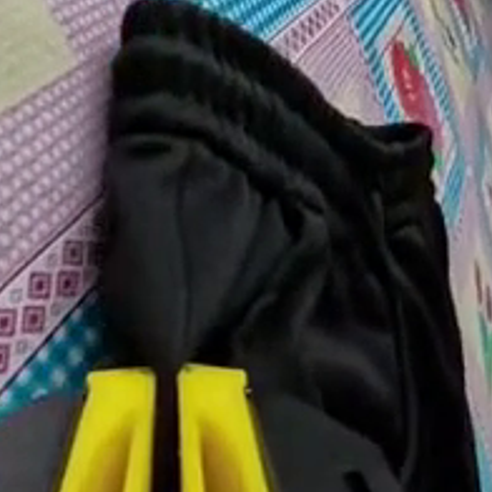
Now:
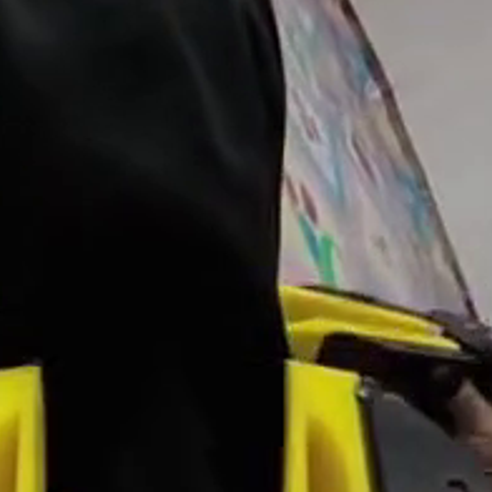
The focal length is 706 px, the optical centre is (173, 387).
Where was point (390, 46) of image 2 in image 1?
out of view
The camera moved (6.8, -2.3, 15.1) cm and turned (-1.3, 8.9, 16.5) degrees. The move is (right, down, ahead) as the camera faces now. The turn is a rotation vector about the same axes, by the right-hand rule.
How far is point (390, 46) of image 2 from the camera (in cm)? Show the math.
Match in image 1: out of view, so can't triangulate
Depth: about 152.4 cm
